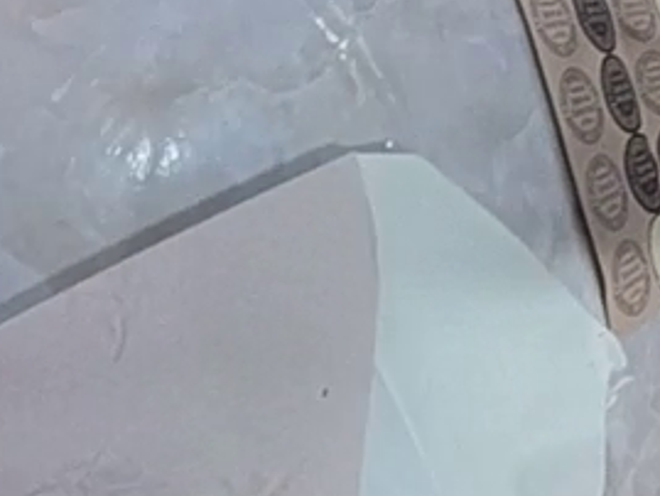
From the lens, the point at 222,82 is about 0.17 m away.
From the lens, the point at 538,335 is about 0.23 m away.
From the lens, the point at 18,384 is about 0.13 m away.
From the lens, the point at 558,359 is about 0.23 m away.
From the lens, the point at 651,84 is about 0.29 m away.
From the lens, the point at 533,259 is about 0.23 m away.
Relative to the camera, the point at 185,435 sits at a depth of 0.15 m.
Going straight from the point at 222,82 to the point at 651,84 covers 0.18 m.
